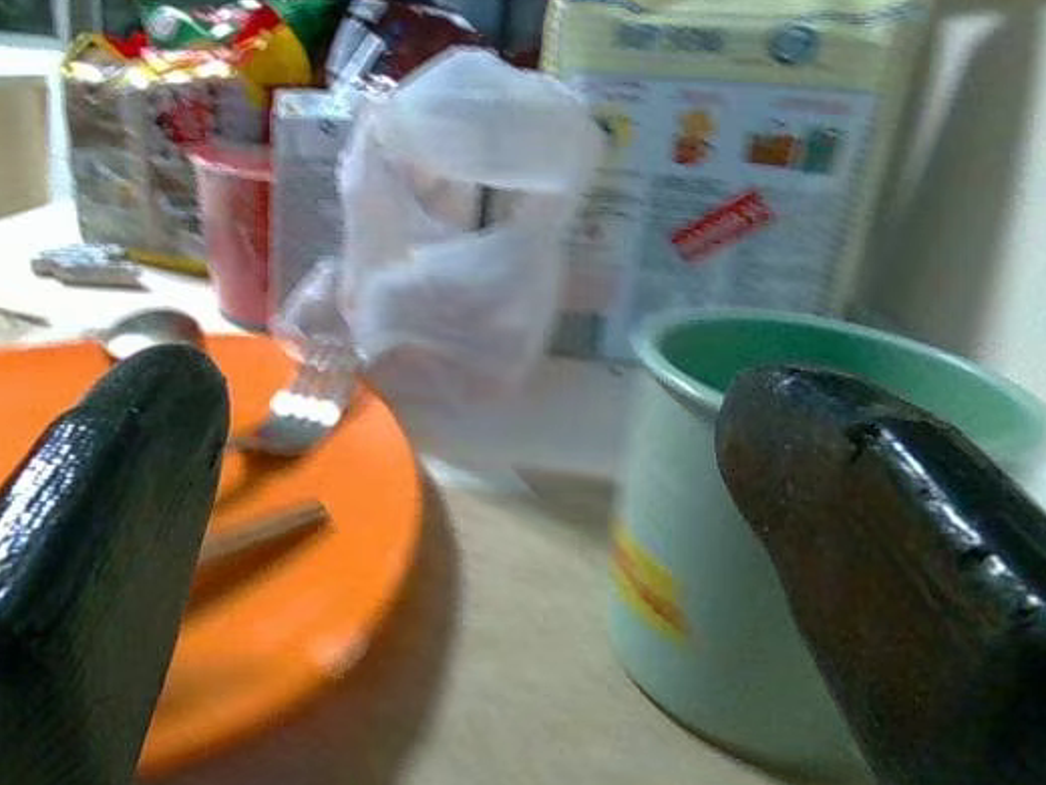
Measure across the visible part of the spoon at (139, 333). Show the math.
Real size ≈ 4.2 cm
Opposite edges: (98, 341), (197, 324)
Size in the image = √((197 − 98)² + (341 − 324)²) = 100 px
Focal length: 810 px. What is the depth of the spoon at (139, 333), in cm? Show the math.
Depth = focal length × real size ÷ size in the image = 810 × 4.2 ÷ 100 = 34.0 cm
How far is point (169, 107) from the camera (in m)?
0.482
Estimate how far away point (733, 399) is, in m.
0.100
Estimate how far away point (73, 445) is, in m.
0.071
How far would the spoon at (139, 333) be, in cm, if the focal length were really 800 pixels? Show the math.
Depth = focal length × real size ÷ size in the image = 800 × 4.2 ÷ 100 = 33.6 cm
